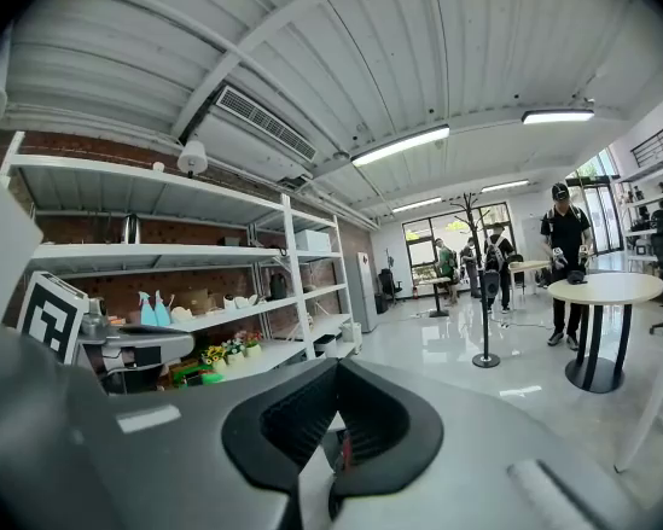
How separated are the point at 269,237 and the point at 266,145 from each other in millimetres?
1020

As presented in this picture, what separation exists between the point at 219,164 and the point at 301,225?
3.635 ft

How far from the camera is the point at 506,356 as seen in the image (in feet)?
4.023

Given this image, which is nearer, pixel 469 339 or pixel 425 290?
pixel 469 339

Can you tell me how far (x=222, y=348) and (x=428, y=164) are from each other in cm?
375.1

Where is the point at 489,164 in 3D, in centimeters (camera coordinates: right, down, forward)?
(300.7, -200.3, 258.7)

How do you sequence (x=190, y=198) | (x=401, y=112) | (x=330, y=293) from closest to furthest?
(x=190, y=198) < (x=401, y=112) < (x=330, y=293)

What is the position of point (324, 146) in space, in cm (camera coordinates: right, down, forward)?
(-10.9, -155.2, 218.4)

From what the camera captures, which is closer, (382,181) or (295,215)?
(295,215)

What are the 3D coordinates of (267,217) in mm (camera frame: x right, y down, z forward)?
(-637, -471, 1757)

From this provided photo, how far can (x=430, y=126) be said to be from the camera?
5.794 feet

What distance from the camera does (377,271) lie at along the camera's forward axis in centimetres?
547.6

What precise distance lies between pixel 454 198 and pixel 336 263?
3910mm

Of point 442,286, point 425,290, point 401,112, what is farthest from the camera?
point 425,290

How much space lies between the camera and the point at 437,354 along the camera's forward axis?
1.753 meters

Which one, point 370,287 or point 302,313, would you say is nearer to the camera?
point 302,313

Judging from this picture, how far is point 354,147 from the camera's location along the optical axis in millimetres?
2250

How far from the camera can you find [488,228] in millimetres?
3934

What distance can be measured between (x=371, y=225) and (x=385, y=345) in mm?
3397

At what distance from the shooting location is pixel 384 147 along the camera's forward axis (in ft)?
5.755

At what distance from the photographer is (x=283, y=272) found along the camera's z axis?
225.3cm

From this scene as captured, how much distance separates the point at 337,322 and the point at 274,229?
1355 millimetres

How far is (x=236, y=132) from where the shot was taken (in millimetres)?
1328
